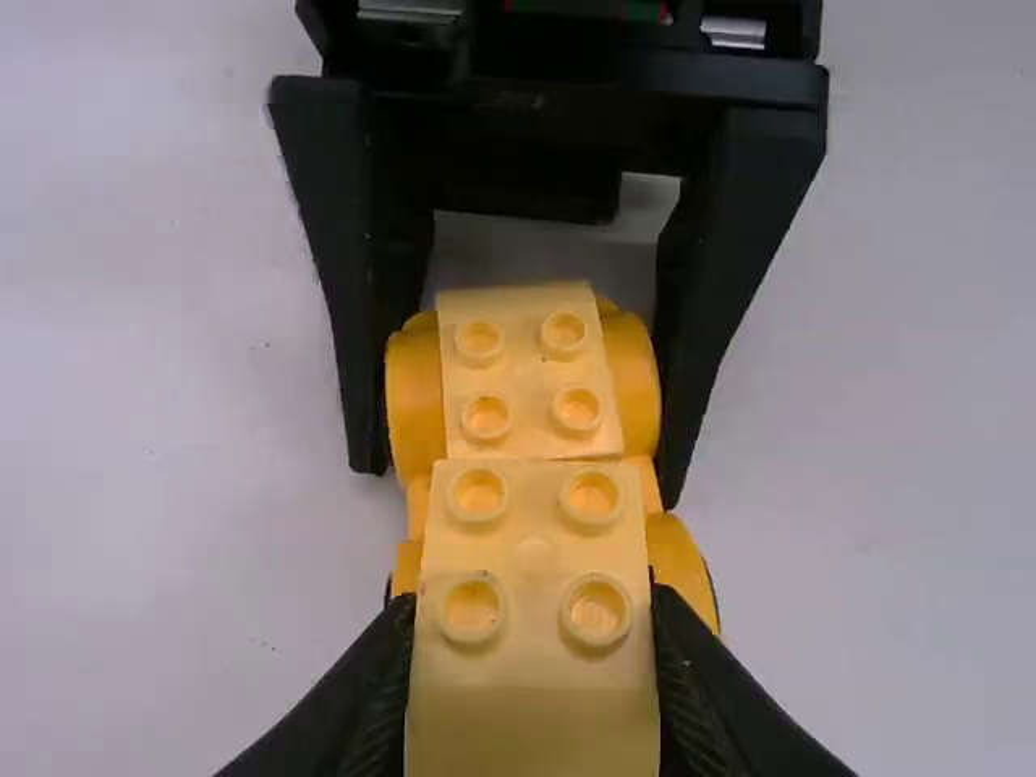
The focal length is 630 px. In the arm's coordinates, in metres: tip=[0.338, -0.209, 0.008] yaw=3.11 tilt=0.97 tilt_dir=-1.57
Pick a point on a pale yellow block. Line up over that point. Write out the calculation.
Pale yellow block: pixel (534, 656)
Where the gripper would land: (535, 623)
Offset right in the image ≈ 0.000 m
Offset up in the image ≈ -0.006 m
Image right, in the arm's axes = (cos(yaw), sin(yaw)) = (cos(3.11), sin(3.11)) = (-1.000, 0.032)
Image up, in the arm's axes = (-sin(yaw), cos(yaw)) = (-0.032, -1.000)
Move = offset right · image right + offset up · image up = 0.000 · (-1.000, 0.032) + (-0.006) · (-0.032, -1.000) = (0.000, 0.006) m
New position = tip + move = (0.338, -0.209) + (0.000, 0.006) = (0.338, -0.203) m
Distance to move = √(0.000² + 0.006²) = 0.006 m
Lined up before the move (within 0.02 m)? 0.006 < 0.02, so yes
